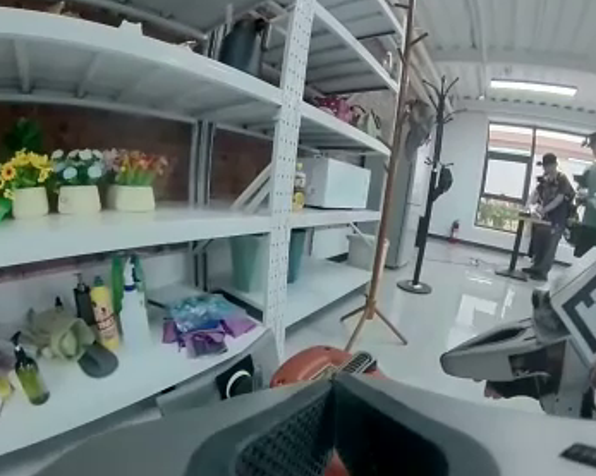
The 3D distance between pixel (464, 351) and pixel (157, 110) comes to 4.4 feet.
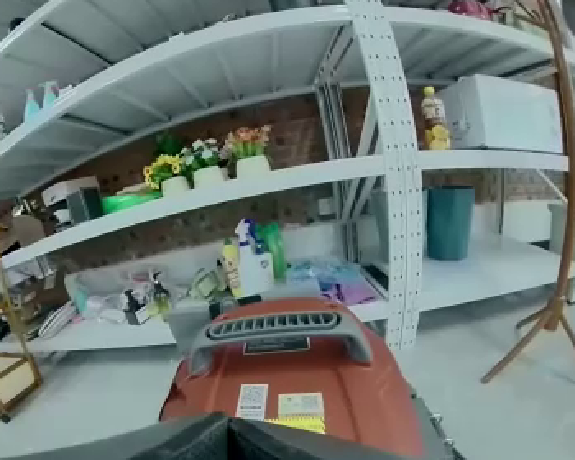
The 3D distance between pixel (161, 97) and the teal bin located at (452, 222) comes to 4.0 feet.
